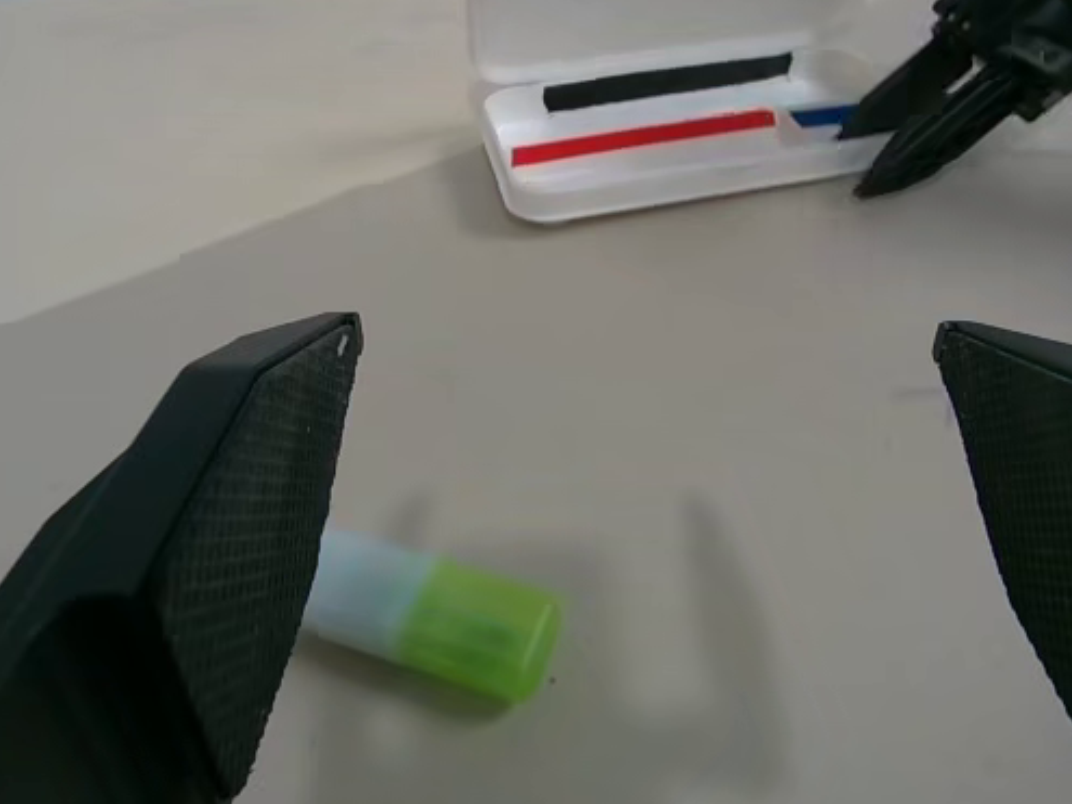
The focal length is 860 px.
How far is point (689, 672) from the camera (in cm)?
20.3
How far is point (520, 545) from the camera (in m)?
0.230
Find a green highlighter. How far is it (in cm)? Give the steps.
Position in the image: (477, 629)
Edges: (413, 669), (449, 560)
Apparent span = sqrt((449 - 413)^2 + (669 - 560)^2) = 115 px
Physical span ≈ 2.7 cm
Distance = focal length * physical span / apparent span = 860 * 2.7 / 115 = 20.2 cm
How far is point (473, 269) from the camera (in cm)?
33.1
